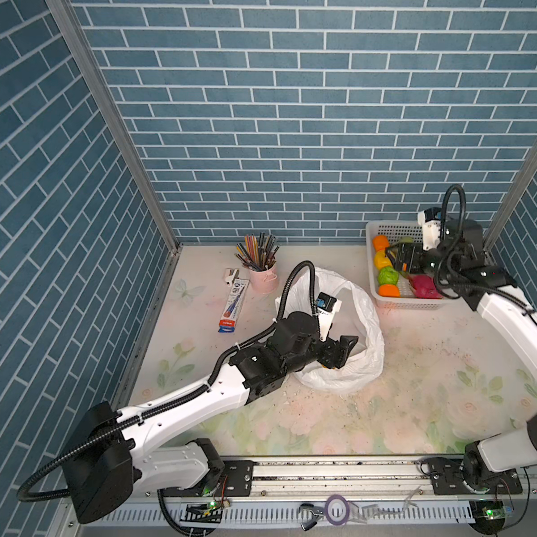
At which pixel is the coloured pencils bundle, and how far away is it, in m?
(252, 251), 1.030 m
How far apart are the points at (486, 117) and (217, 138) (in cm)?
75.8
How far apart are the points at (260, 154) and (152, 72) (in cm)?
32.6
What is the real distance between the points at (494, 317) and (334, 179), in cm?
67.9
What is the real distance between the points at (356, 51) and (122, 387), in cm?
108.1
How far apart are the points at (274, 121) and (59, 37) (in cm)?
49.7
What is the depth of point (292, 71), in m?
0.810
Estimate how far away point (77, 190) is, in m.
0.775
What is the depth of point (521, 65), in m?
0.810
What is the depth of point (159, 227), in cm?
118.0
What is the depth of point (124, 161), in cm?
97.1
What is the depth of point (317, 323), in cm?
63.9
